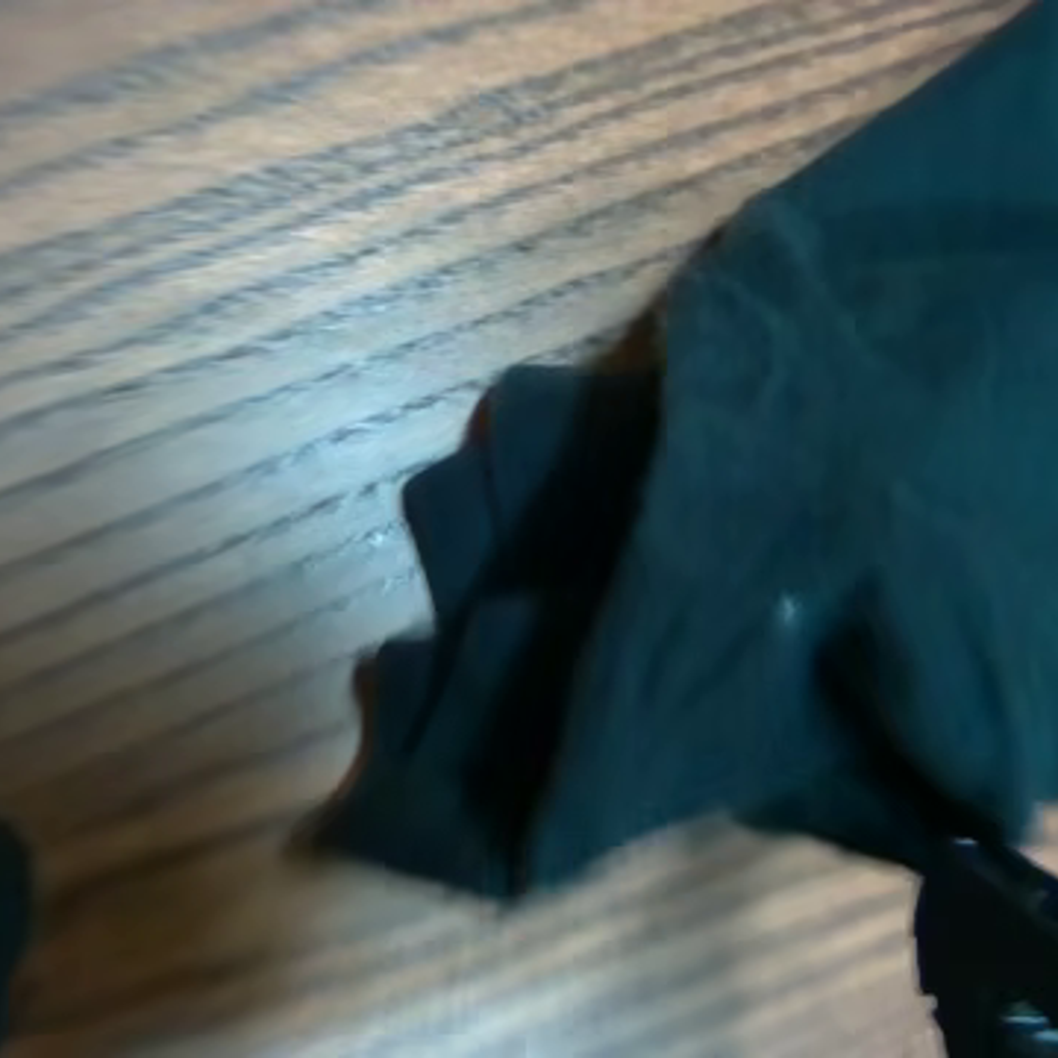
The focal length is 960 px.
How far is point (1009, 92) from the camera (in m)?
0.155
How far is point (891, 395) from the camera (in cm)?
14.1
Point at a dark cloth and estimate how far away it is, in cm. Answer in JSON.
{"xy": [985, 568], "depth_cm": 14.2}
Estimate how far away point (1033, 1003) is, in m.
0.077
